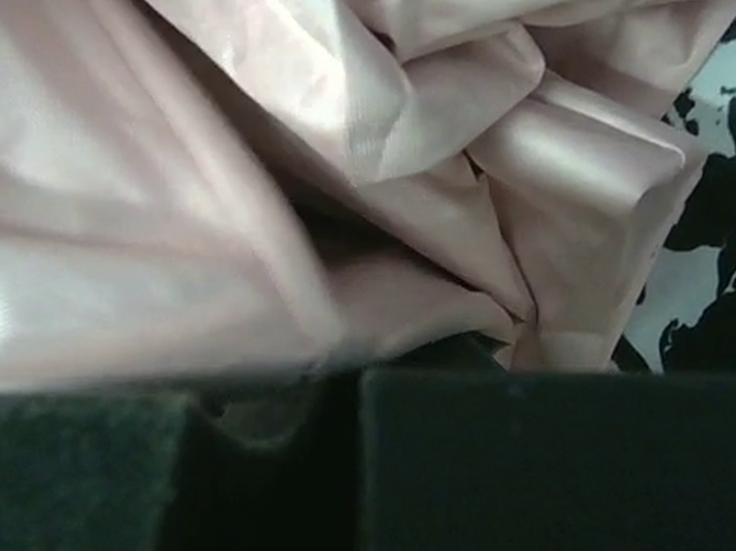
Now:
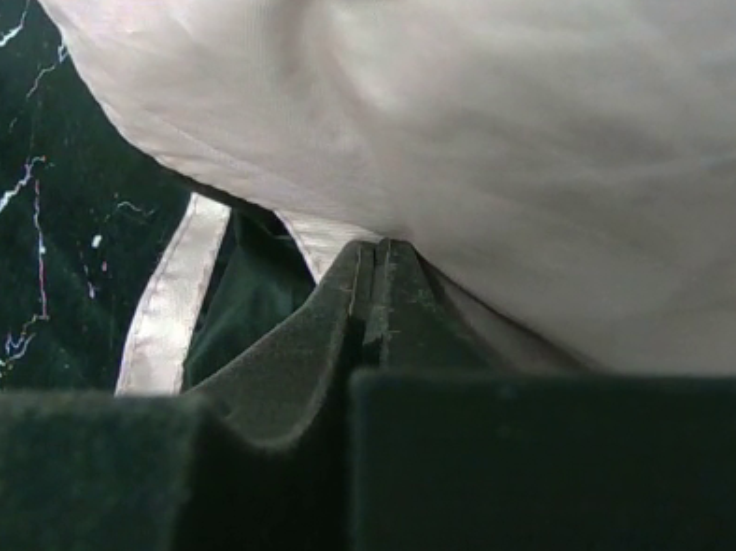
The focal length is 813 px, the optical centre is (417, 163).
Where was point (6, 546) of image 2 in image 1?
on the gripper
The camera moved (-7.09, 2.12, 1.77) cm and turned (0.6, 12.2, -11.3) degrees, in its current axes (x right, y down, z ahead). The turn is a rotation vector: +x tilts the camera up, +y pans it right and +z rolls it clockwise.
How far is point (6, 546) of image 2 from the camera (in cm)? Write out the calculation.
Match in image 1: it moves with the camera, so can't triangulate
Estimated depth ≈ 2.9 cm
